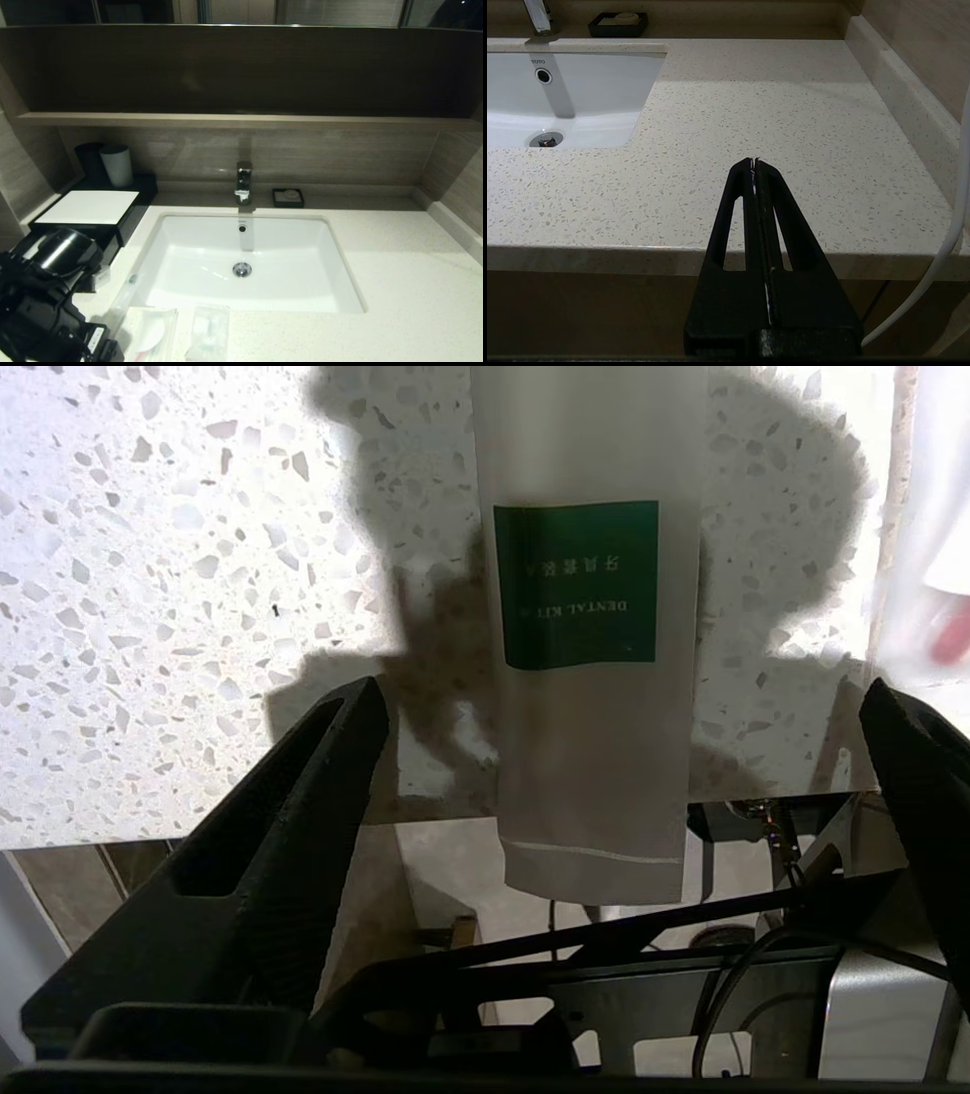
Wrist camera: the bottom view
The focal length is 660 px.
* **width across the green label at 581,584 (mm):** 27
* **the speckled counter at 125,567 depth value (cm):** 12.2
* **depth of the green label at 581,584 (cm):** 11.3
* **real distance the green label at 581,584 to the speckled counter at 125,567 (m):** 0.085
